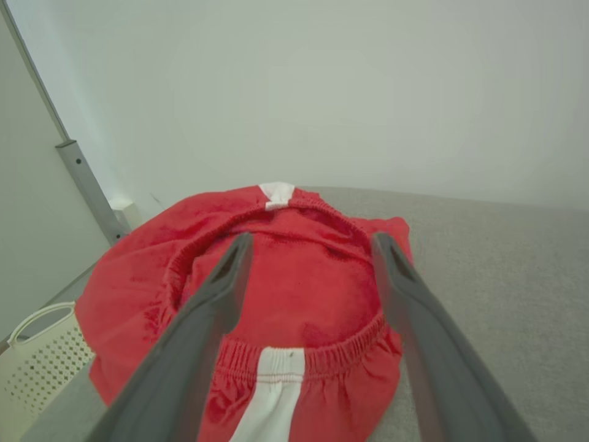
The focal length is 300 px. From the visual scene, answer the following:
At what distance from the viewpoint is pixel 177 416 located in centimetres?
5.7

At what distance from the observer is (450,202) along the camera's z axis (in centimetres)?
38.3

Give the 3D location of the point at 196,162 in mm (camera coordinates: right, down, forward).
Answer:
(-231, -140, 741)

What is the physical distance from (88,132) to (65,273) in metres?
0.37

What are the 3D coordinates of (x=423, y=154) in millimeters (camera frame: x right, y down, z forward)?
(231, -117, 521)

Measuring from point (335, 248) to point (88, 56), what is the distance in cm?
81.2

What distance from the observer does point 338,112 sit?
547mm

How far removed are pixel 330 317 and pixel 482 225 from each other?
9.67 inches

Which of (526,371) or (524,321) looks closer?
(526,371)

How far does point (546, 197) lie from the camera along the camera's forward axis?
472mm

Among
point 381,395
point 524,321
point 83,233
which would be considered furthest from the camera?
point 83,233

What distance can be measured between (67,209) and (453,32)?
91.8cm

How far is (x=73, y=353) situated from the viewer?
63.3 centimetres

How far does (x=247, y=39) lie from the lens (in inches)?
21.71

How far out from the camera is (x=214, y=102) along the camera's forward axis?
0.64 metres

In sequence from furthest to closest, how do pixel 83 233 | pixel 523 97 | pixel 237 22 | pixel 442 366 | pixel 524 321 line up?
pixel 83 233, pixel 237 22, pixel 523 97, pixel 524 321, pixel 442 366

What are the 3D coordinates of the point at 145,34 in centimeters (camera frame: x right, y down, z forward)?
(-30.1, -37.9, 62.8)

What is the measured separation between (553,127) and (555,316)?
14.17 inches

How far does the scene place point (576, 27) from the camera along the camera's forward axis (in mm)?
366

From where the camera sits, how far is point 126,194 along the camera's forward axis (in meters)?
0.91

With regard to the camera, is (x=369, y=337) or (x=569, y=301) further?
(x=569, y=301)

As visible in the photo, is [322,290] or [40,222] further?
[40,222]

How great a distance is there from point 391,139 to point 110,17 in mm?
632
